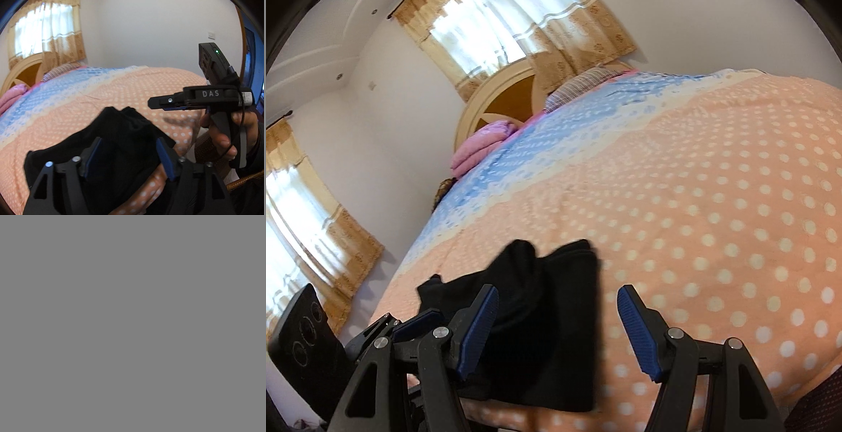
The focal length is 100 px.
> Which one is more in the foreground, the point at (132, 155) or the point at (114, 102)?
The point at (132, 155), it seems.
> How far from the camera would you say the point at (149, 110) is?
Approximately 28.1 cm.
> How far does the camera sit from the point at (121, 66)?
That's 177.5 cm.
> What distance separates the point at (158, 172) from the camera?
That's 15.0 cm.
